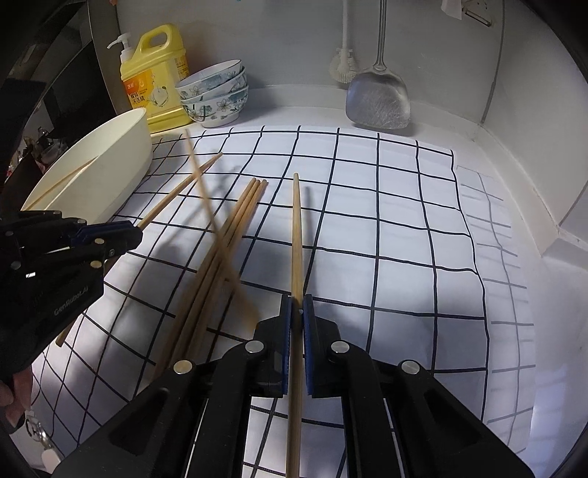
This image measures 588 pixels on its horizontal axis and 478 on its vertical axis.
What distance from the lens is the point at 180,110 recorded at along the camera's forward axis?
0.316 metres

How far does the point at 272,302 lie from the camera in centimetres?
14.6

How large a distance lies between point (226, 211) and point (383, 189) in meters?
0.150

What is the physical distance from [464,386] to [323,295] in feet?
0.399

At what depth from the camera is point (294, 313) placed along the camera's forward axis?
115mm

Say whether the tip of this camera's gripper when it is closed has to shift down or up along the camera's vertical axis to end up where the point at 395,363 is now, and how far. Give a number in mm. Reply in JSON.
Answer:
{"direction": "down", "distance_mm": 32}

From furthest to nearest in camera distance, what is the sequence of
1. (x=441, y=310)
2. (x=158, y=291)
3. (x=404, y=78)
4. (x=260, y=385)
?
(x=404, y=78), (x=158, y=291), (x=441, y=310), (x=260, y=385)

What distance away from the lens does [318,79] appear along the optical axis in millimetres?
308

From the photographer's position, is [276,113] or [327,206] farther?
[276,113]

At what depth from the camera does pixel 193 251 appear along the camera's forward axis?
17.3cm

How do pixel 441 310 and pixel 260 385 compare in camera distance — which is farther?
pixel 441 310

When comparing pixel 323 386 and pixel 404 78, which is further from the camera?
pixel 404 78

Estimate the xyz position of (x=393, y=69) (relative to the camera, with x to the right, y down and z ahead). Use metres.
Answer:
(0.162, -0.299, 0.257)

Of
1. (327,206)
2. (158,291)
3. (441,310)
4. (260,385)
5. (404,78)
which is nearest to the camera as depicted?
(260,385)

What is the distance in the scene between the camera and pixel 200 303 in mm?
144

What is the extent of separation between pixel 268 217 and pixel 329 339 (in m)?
0.129

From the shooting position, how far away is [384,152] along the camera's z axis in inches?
8.73

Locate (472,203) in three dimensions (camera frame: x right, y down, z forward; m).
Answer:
(0.192, -0.051, 0.186)

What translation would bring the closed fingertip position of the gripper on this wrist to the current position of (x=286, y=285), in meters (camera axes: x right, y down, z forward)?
(-0.007, -0.013, 0.023)

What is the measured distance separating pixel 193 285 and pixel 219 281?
0.021 meters

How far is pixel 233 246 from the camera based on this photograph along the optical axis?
6.69 inches

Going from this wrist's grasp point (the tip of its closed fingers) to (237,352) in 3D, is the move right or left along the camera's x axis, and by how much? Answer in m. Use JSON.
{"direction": "left", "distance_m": 0.021}

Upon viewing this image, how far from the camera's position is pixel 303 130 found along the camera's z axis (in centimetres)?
24.5

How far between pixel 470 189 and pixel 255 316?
256 millimetres

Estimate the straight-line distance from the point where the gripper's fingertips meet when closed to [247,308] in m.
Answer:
0.035

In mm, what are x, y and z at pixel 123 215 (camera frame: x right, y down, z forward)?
(-201, -42, 207)

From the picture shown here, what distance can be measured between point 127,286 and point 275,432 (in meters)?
0.163
